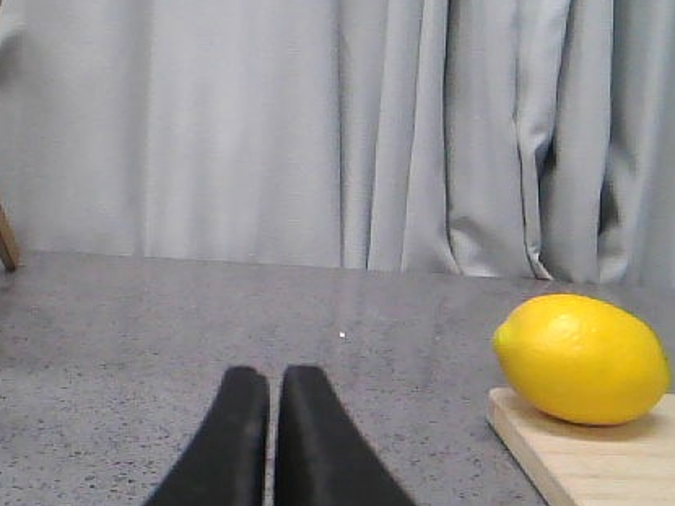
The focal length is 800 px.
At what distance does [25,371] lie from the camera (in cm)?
48.4

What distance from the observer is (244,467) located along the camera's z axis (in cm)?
8.2

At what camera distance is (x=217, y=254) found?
799 mm

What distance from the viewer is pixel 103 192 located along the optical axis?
0.765 metres

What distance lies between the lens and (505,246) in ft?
2.649

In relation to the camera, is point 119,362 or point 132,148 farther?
point 132,148

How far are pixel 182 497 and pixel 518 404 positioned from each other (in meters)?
0.401

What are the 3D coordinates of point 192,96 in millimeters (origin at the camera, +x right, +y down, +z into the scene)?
(-143, -154, 775)

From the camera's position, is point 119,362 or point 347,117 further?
point 347,117

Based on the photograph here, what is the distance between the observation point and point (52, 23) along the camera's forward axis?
71.3 cm

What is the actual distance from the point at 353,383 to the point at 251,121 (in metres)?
0.339

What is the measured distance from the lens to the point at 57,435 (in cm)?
41.1

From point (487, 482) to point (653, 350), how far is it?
10.6cm

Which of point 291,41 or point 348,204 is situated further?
point 348,204

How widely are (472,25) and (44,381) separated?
1.631ft

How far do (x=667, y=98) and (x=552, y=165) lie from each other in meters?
0.124

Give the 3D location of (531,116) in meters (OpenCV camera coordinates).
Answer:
(0.179, -0.128, 0.756)

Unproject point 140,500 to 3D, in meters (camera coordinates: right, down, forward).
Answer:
(-0.087, 0.109, 0.359)

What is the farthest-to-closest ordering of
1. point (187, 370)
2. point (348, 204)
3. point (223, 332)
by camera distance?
point (348, 204), point (223, 332), point (187, 370)

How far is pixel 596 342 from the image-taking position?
40.7 cm

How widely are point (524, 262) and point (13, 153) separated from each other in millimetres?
507

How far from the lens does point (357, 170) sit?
791 millimetres

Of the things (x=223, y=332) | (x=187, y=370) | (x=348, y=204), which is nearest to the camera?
(x=187, y=370)
